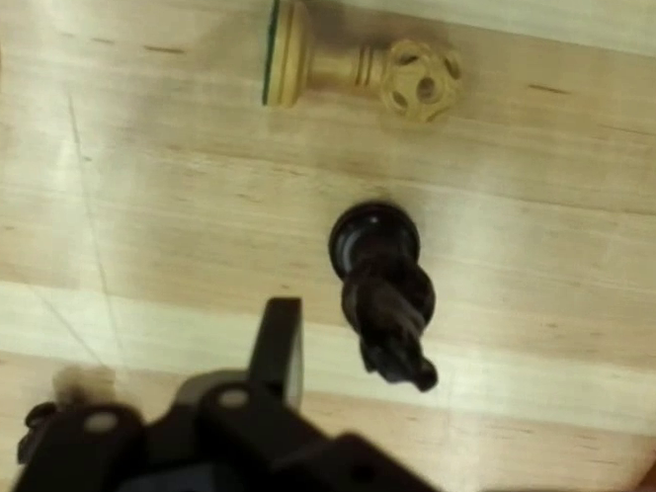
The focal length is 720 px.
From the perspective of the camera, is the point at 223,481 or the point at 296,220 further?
the point at 296,220

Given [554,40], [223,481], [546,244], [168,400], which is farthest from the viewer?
[168,400]

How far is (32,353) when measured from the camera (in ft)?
0.836

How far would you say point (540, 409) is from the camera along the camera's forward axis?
258 millimetres

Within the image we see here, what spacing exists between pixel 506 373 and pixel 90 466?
18.3 centimetres

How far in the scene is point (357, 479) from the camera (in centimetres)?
8.9

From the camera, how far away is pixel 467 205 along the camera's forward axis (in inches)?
9.22

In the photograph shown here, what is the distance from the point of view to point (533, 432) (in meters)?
0.261

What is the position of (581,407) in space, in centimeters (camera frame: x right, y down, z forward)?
(9.2, 5.8, 25.7)

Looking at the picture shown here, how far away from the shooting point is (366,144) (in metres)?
0.229

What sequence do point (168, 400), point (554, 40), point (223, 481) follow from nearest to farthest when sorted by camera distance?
1. point (223, 481)
2. point (554, 40)
3. point (168, 400)

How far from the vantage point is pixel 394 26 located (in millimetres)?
217

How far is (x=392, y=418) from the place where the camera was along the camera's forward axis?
10.24 inches

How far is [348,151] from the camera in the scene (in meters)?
0.229

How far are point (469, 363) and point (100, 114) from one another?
0.147 metres

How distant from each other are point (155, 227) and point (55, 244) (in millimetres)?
33

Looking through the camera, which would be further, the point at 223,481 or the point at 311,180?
the point at 311,180

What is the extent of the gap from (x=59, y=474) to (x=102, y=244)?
6.03 inches

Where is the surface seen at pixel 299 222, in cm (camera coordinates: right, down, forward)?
(-0.9, -0.8, 23.7)

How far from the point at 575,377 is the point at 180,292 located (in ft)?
0.463

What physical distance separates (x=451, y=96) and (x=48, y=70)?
0.121m

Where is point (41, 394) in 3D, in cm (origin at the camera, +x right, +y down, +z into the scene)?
(-10.0, 5.2, 26.0)
